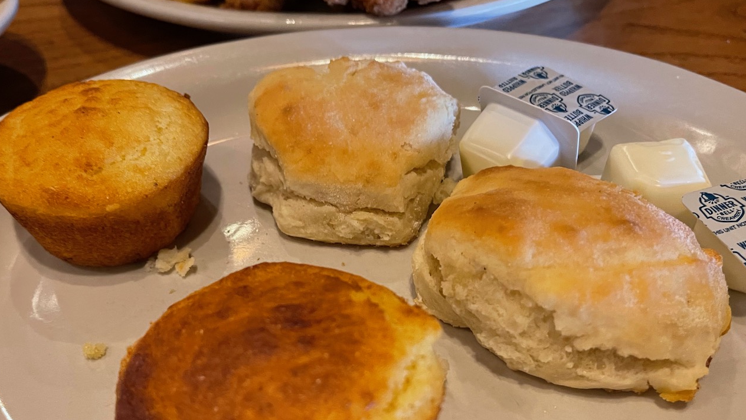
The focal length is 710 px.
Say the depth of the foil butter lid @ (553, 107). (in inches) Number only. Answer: 8.1
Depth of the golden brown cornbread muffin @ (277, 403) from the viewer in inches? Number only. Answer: 5.5
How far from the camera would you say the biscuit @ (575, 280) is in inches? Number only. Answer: 6.2
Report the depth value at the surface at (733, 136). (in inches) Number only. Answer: 8.3
